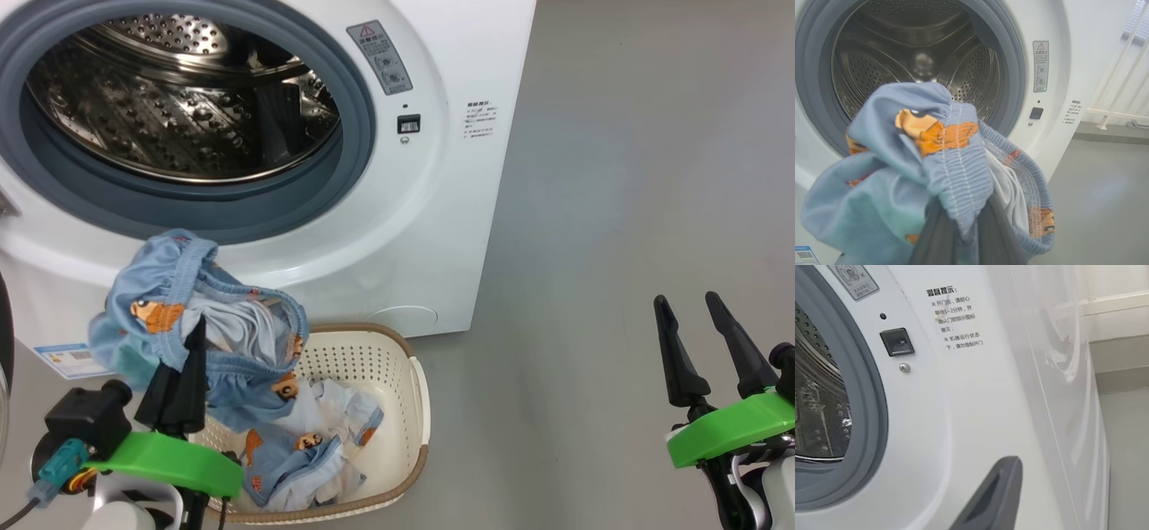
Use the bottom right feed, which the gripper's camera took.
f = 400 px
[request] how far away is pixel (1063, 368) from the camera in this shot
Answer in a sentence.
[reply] Pixel (1063, 368) sits 0.440 meters from the camera.
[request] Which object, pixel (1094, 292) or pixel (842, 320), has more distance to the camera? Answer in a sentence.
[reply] Between pixel (1094, 292) and pixel (842, 320), the object deeper in the scene is pixel (1094, 292).
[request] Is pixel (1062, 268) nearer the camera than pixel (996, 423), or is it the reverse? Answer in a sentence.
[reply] Between pixel (1062, 268) and pixel (996, 423), the one closer to the camera is pixel (996, 423).
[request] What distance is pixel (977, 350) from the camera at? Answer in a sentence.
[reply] Looking through the camera, pixel (977, 350) is about 0.299 meters away.
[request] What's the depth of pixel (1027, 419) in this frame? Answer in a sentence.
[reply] The camera sees pixel (1027, 419) at a depth of 0.318 meters.
